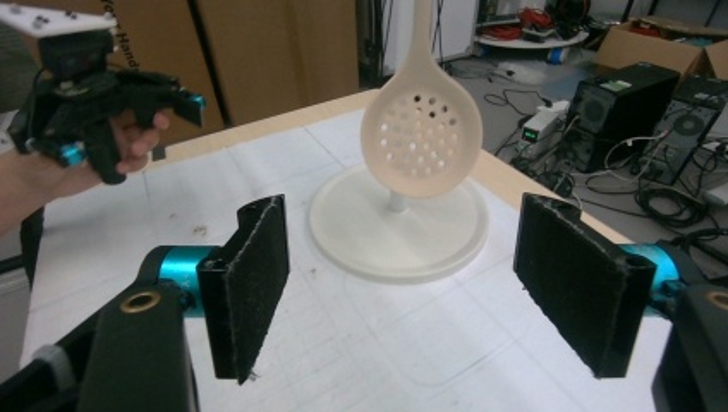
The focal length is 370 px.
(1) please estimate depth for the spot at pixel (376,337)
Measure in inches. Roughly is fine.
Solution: Approx. 13 in.
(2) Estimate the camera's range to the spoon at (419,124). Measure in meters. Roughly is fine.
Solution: Approx. 0.32 m.
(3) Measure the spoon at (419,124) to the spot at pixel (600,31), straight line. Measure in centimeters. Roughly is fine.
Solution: Approx. 297 cm.
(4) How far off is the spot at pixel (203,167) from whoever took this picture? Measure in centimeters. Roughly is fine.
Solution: Approx. 55 cm.
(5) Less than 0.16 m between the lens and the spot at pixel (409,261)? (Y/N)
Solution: N.
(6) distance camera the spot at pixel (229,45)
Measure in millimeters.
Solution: Approx. 1703 mm.
